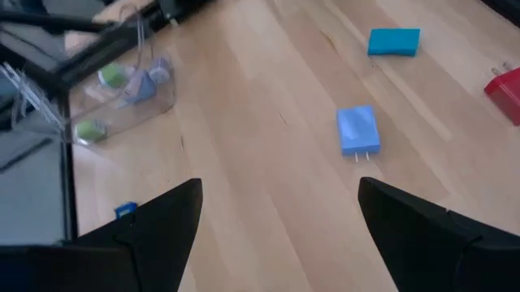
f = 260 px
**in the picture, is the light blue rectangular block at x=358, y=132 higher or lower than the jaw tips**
higher

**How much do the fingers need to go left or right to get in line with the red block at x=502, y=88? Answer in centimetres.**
right by 26.1

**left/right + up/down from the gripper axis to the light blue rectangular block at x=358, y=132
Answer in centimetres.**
right by 11.2, down by 4.5

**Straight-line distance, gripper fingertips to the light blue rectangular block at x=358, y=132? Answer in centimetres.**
24.6

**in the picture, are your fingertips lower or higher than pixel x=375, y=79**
lower

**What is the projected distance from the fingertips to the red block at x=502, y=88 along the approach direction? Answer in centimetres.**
20.0

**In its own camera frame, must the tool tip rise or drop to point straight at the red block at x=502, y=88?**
up

